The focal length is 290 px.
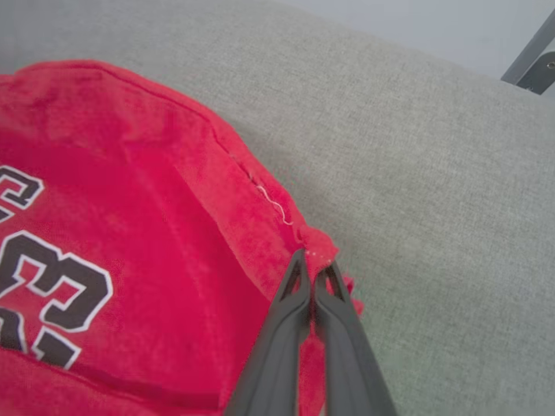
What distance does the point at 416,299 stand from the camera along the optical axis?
165 mm

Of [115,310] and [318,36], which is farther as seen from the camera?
[318,36]

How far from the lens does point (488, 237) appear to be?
0.175 m

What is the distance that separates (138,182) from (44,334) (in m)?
0.100

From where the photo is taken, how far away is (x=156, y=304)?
0.168m

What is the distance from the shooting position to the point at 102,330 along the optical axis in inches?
6.55

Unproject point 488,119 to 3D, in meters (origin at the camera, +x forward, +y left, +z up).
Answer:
(0.210, -0.170, 0.071)

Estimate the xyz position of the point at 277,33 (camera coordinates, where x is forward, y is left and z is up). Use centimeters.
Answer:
(25.2, 0.0, 15.5)

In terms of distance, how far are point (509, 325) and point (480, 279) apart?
31 mm

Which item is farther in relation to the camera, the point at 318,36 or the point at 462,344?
the point at 318,36

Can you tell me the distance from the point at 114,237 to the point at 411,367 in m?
0.193

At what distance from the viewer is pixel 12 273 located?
0.601 feet

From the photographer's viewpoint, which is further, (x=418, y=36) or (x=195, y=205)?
(x=418, y=36)

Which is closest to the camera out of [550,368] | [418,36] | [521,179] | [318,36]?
[550,368]

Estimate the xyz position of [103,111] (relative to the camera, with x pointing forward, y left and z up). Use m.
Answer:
(0.196, 0.113, 0.063)

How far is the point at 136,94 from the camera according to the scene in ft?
0.615

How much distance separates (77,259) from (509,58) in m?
0.535

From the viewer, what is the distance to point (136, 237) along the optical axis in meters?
0.183

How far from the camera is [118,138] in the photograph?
20.0 cm

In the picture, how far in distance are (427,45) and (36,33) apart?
467mm

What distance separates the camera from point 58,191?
199 millimetres

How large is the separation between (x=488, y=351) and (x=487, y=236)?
0.071 metres

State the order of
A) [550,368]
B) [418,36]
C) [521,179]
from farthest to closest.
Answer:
[418,36]
[521,179]
[550,368]
